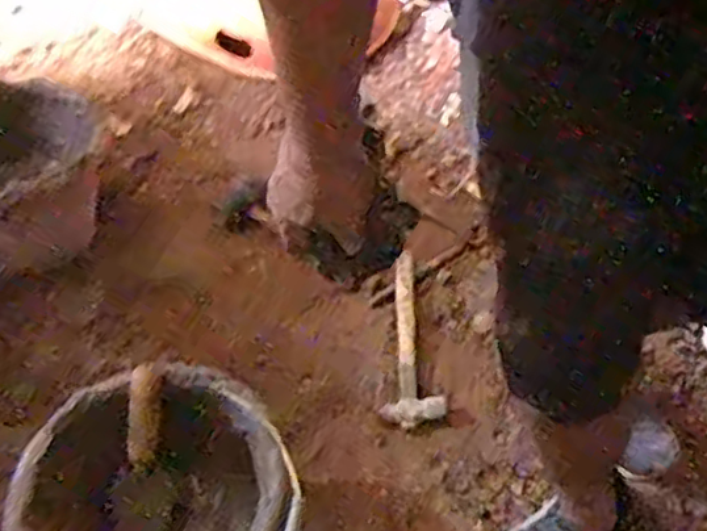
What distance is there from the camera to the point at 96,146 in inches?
54.61

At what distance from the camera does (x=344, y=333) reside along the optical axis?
1207 mm

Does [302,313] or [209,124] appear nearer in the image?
[302,313]

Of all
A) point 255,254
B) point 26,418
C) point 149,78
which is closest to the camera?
point 26,418

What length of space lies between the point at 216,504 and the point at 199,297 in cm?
35.0

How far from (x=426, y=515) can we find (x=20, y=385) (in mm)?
602

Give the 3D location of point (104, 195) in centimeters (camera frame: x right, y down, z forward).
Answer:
(-40.0, -11.3, 134.9)

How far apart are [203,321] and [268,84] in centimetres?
48.3

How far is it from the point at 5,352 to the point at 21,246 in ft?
0.54

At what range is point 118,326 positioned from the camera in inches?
49.27

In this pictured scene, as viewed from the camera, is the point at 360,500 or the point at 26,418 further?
the point at 26,418

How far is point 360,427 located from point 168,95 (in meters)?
0.72

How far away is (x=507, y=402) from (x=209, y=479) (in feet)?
1.34

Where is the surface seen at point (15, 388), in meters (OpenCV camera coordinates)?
(-0.476, 0.174, 1.187)

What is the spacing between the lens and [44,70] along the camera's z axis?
5.000ft

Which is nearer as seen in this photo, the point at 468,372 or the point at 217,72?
the point at 468,372

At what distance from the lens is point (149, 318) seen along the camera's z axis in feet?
4.12

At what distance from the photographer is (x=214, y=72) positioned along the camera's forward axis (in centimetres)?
150.6

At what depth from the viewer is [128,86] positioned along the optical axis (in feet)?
4.83

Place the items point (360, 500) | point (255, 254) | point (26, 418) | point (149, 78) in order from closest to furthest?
point (360, 500) → point (26, 418) → point (255, 254) → point (149, 78)

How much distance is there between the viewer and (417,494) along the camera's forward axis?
1.05 meters

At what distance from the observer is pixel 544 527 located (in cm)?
97.6

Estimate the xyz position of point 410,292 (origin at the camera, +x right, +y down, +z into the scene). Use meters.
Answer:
(0.085, 0.040, 1.195)
